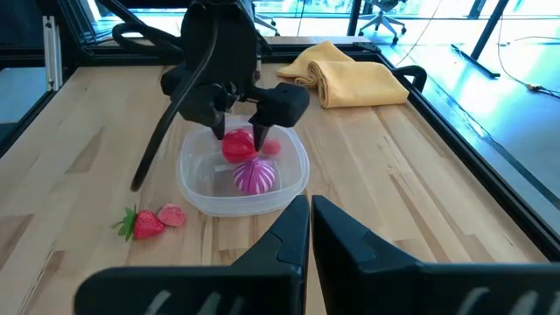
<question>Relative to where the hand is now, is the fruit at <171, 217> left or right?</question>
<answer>Left.</answer>
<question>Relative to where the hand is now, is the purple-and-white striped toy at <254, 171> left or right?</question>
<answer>Left.</answer>
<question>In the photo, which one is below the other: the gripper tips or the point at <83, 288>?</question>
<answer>The point at <83, 288>.</answer>
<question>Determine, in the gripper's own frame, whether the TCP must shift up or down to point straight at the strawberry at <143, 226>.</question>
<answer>Down.</answer>
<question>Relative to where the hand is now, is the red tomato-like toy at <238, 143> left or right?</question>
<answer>Left.</answer>
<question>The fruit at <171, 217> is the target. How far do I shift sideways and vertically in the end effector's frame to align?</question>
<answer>Left 15.2 cm; down 13.6 cm.</answer>
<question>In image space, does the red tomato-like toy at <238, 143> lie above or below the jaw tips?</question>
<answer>Above.</answer>
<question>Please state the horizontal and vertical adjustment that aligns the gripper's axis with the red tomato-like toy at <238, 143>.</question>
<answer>Left 7.7 cm; down 6.4 cm.</answer>
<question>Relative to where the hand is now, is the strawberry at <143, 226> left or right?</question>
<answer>Left.</answer>
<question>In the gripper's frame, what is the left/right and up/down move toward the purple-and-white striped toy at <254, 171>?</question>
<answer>Left 5.4 cm; down 9.9 cm.</answer>
